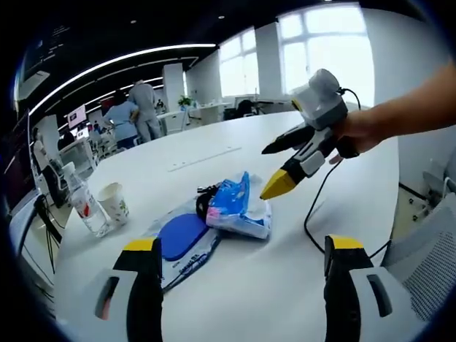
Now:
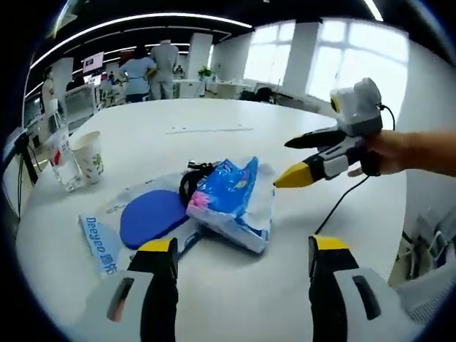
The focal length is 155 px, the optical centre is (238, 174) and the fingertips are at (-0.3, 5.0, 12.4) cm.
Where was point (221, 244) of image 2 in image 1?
[236, 239]
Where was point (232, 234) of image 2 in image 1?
[241, 229]
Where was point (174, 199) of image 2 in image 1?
[194, 218]
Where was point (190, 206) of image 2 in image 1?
[208, 217]
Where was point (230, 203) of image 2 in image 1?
[235, 209]
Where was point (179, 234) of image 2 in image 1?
[205, 240]
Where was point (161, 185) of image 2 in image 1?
[182, 211]
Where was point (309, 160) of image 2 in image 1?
[287, 165]
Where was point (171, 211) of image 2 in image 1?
[195, 226]
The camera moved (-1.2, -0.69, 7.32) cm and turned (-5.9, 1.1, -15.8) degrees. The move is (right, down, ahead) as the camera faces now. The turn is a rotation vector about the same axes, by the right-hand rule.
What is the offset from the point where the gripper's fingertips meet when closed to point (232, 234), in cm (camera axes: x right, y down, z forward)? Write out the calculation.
Same point in image 1: (241, 229)
Lens distortion: small
With the camera's turn undone = (241, 229) rotated by (5.9, -1.1, 15.8) degrees = (226, 210)
Shift in y = 210 - 234 = -24 px
Pixels from centre = 210 - 174 = 36 px
Depth = (focal length * move down - pixels from centre * move ahead) / shift = (155 * (-0.69) - 36 * 7.32) / (-24) = (-106.95 - 263.52) / (-24) = -370.47 / (-24) = 15.4 cm
Right of the camera: about -0.7 cm
Down from the camera: about 6.3 cm
From the fingertips = (right, down, depth) - fingertips = (-0.7, 6.3, 15.4) - (-0.3, 5.0, 12.4) = (-0.4, 1.3, 3.0) cm
Would closing now pinch that exact spot? no
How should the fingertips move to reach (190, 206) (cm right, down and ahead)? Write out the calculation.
Same point in image 1: (208, 217)
Lens distortion: small
With the camera's turn undone = (208, 217) rotated by (5.9, -1.1, 15.8) degrees = (197, 191)
Shift in y = 191 - 206 = -15 px
Pixels from centre = 191 - 174 = 17 px
Depth = (focal length * move down - pixels from centre * move ahead) / shift = (155 * (-0.69) - 17 * 7.32) / (-15) = (-106.95 - 124.44) / (-15) = -231.39 / (-15) = 15.4 cm
Right of the camera: about -5.0 cm
Down from the camera: about 3.4 cm
From the fingertips = (right, down, depth) - fingertips = (-5.0, 3.4, 15.4) - (-0.3, 5.0, 12.4) = (-4.7, -1.6, 3.0) cm
Would closing now pinch that exact spot? no
